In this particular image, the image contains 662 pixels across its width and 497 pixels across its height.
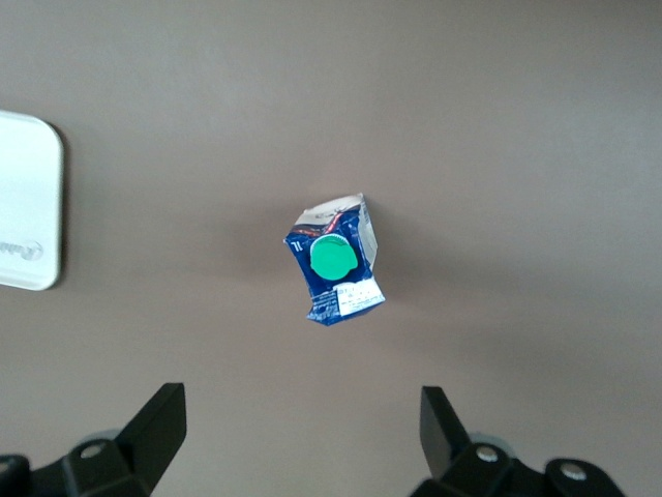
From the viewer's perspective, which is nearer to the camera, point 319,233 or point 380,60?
point 319,233

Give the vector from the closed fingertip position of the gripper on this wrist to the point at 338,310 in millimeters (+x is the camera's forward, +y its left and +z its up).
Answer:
(144, -15, 14)

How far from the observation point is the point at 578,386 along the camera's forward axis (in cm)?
51.3

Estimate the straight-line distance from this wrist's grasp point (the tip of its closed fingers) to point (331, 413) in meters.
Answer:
0.416

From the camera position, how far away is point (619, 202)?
1.513ft

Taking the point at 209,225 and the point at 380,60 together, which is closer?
the point at 380,60

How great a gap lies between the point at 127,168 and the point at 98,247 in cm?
11.3

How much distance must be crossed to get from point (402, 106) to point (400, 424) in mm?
410

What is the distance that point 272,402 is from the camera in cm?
54.8

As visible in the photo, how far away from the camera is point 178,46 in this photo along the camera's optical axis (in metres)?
0.456

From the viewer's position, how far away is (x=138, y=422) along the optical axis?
0.397 feet

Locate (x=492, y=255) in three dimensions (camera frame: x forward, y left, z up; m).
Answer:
(0.485, -0.193, -0.006)

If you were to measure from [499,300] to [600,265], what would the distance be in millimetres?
126

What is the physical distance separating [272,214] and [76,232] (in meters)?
0.260

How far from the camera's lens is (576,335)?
499 mm

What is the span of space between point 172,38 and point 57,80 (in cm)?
15.1

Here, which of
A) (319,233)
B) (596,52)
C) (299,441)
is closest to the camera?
(319,233)

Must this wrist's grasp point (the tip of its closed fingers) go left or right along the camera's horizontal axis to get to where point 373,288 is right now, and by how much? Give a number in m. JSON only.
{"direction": "right", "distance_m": 0.041}

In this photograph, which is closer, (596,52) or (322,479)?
(596,52)

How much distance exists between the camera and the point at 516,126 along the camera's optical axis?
0.451m

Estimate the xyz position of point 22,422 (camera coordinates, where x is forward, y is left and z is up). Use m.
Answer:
(0.583, 0.457, -0.254)

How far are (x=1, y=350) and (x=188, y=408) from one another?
27.6cm

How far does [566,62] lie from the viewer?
43.3 cm

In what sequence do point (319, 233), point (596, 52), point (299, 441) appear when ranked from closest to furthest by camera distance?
point (319, 233), point (596, 52), point (299, 441)

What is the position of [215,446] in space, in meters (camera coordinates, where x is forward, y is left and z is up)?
(0.571, 0.169, -0.282)

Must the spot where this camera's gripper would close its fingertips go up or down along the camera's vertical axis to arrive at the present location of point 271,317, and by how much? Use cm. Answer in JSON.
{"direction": "down", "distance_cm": 2.8}

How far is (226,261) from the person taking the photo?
0.509m
